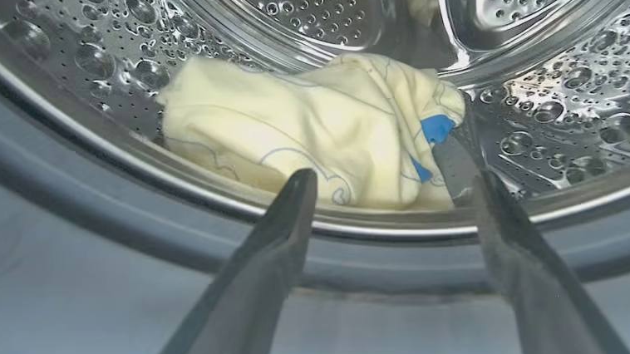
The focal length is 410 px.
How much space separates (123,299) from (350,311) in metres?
0.075

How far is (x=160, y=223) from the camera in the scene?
0.571ft

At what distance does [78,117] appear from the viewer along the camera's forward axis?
17.3cm

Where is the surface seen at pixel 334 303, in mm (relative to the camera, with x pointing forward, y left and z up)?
(162, -8, -47)

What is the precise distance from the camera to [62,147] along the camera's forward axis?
0.544 feet

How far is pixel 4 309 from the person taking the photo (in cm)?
12.5

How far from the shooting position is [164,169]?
0.180 m

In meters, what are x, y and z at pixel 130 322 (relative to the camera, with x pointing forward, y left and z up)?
(0.142, 0.055, -0.044)

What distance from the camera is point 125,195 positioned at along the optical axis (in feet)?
0.569

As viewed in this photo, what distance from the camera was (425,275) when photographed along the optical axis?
162mm

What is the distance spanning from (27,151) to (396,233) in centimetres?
13.6

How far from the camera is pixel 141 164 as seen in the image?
0.181 m

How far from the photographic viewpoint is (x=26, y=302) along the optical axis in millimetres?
130

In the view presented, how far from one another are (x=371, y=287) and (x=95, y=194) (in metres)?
0.108

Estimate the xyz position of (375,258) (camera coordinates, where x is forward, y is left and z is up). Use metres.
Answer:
(0.169, -0.025, -0.033)
